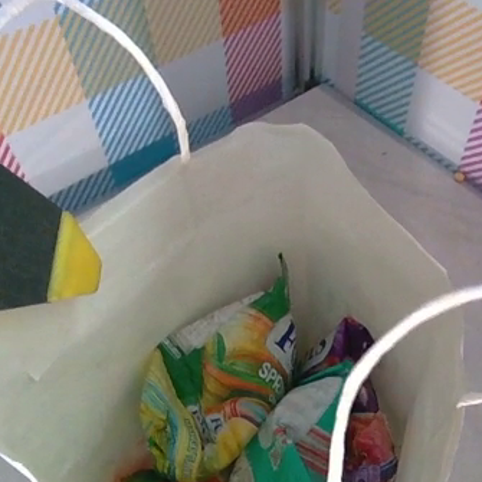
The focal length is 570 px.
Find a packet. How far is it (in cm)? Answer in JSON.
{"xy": [220, 371], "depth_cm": 34.4}
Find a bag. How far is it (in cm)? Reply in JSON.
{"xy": [43, 379], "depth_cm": 25.5}
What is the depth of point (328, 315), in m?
0.39
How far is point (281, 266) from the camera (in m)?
0.36
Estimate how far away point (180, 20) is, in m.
0.59
